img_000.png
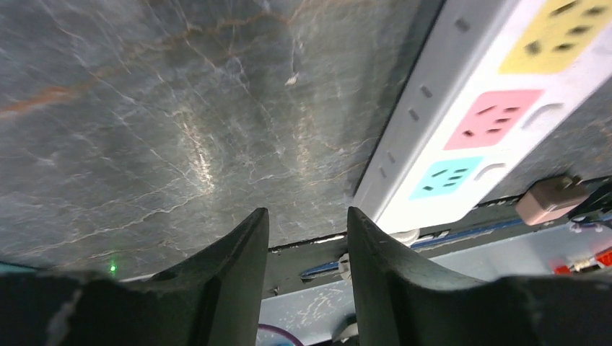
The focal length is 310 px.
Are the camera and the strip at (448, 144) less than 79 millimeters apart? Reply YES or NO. NO
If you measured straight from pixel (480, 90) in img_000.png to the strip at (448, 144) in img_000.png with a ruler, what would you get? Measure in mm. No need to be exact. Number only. 30
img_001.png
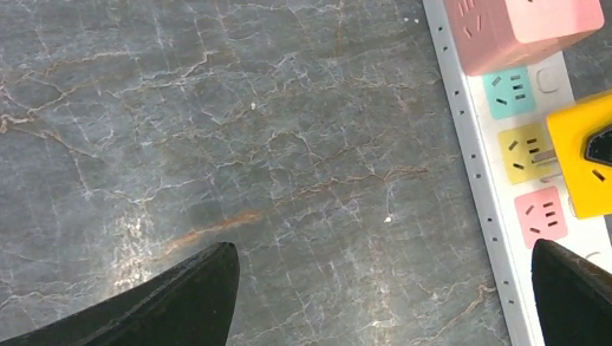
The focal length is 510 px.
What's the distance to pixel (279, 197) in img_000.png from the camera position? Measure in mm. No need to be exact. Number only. 199
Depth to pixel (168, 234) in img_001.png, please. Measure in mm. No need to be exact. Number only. 296
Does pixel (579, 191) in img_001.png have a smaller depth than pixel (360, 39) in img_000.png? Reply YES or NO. NO
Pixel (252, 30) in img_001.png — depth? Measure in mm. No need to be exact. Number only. 315
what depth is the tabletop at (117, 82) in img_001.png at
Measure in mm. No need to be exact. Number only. 300
